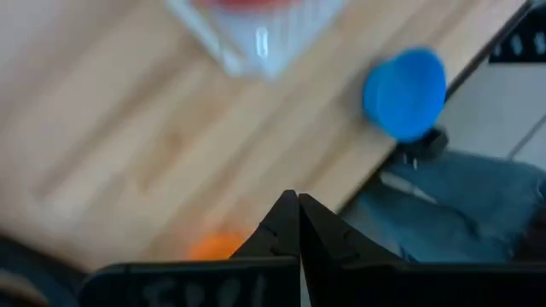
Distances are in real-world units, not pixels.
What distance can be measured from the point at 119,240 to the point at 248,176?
0.552 ft

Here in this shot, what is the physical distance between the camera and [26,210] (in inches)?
10.84

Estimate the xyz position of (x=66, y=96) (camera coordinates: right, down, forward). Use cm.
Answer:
(-20.0, -5.7, 26.1)

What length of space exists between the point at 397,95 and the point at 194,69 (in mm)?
290

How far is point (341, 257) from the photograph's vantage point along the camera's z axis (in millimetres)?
61

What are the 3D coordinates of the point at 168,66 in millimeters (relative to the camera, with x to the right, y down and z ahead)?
(-111, -94, 286)

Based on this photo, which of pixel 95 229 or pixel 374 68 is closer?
pixel 95 229

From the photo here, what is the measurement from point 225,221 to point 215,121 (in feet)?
0.435

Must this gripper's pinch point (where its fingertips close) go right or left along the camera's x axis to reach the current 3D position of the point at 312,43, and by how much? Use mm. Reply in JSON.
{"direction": "right", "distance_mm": 36}

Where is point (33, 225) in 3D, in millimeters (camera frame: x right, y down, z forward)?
(-249, 71, 281)

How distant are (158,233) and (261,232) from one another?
305mm

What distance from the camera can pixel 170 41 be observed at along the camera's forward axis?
28.0 cm

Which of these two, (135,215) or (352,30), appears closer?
(135,215)

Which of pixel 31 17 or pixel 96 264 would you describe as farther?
pixel 96 264

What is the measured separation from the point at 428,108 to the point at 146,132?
1.230 feet

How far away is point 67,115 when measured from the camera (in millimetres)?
266

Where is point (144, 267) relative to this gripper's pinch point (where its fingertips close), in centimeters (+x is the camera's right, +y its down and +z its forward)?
(-2.7, -0.5, -7.4)

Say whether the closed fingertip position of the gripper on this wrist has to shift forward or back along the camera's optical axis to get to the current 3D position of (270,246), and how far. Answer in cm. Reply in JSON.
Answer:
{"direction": "back", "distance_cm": 4.5}

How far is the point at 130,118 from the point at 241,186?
0.151 meters

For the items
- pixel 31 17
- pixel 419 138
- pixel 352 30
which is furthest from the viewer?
pixel 419 138

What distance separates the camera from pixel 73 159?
0.912 feet

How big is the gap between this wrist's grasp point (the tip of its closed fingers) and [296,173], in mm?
275

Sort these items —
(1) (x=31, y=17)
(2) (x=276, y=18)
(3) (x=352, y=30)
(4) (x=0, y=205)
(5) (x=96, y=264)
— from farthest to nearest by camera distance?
1. (3) (x=352, y=30)
2. (5) (x=96, y=264)
3. (4) (x=0, y=205)
4. (1) (x=31, y=17)
5. (2) (x=276, y=18)

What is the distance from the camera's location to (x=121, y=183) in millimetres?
301

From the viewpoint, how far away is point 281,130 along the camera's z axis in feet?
1.167

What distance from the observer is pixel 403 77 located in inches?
15.47

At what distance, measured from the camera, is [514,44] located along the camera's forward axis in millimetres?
660
